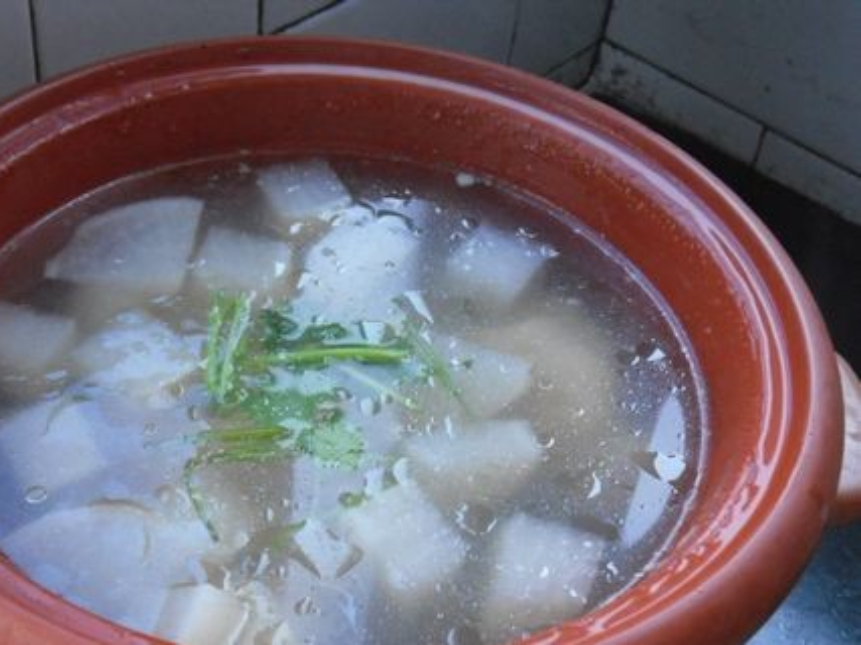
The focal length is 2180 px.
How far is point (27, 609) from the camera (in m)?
0.480
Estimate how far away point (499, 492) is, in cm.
56.3
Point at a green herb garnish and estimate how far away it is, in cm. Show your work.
Position in the image: (297, 385)
Edge pixels: (194, 436), (434, 349)
Size in pixels = √((434 - 194)² + (436 - 349)²) = 255 px
Real size ≈ 6.9 cm
Depth = focal length × real size / size in pixels = 2180 × 6.9 / 255 = 59.0 cm
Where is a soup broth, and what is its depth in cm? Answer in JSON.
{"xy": [321, 412], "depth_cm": 57.8}
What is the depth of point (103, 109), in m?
0.595
